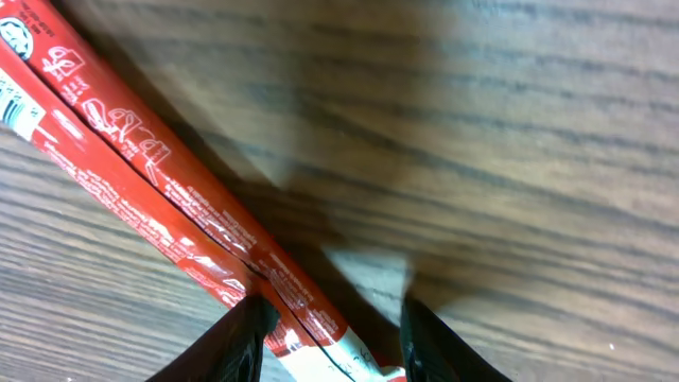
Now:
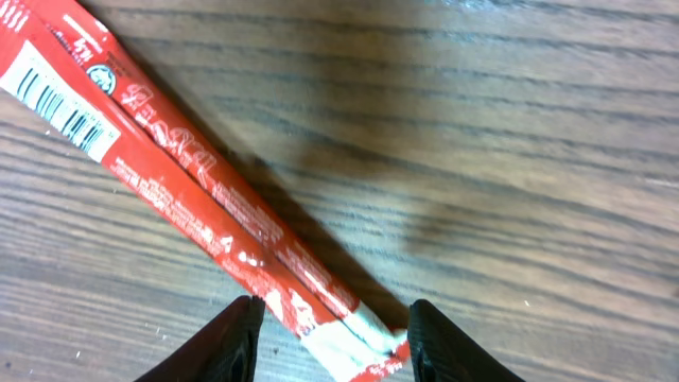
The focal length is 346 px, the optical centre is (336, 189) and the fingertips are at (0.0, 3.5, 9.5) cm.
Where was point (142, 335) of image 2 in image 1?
[145, 362]
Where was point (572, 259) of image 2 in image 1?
[675, 298]
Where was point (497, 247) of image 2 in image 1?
[583, 280]
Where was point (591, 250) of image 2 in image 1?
out of view
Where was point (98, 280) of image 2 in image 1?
[95, 298]
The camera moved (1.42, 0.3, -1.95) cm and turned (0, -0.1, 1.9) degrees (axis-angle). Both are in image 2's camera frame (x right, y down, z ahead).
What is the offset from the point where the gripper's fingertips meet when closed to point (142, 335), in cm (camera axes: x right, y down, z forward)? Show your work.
In image 1: (145, 362)
Lens distortion: small
Corrected for the turn = (145, 362) rotated by (0, 0.1, -1.9) degrees = (152, 368)
Parallax in y = 368 - 335 = 33 px
Pixels from centre = 368 - 189 = 179 px
Depth = (focal length × move down - pixels from centre × move ahead) / parallax = (346 × 0.3 - 179 × (-1.95)) / 33 = (103.8 - (-349.05)) / 33 = 452.85 / 33 = 13.7 cm
Right of the camera ≈ -7.8 cm
Down from the camera ≈ 5.9 cm
Offset = (right, down, depth) - fingertips = (-7.8, 5.9, 13.7) - (0.0, 3.5, 9.5) = (-7.8, 2.4, 4.2) cm
If I closed now, would that point be between the fingertips? no
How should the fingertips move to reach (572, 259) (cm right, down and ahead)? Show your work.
In image 1: (675, 298)
Lens distortion: small
Corrected for the turn = (675, 298) rotated by (0, 0.1, -1.9) degrees = (680, 287)
Parallax in x = 680 - 572 = 108 px
Pixels from centre = 680 - 336 = 344 px
Depth = (focal length × move right - pixels from centre × move ahead) / parallax = (346 × 1.42 - 344 × (-1.95)) / 108 = (491.32 - (-670.8)) / 108 = 1162.12 / 108 = 10.8 cm
Right of the camera = (x - centre x) × depth / focal length = (572 - 336) × 10.8 / 346 = 7.4 cm
Down from the camera = (y - centre y) × depth / focal length = (259 - 189) × 10.8 / 346 = 2.2 cm
Offset = (right, down, depth) - fingertips = (7.4, 2.2, 10.8) - (0.0, 3.5, 9.5) = (7.4, -1.3, 1.3) cm
If I closed now, would that point be between the fingertips? no
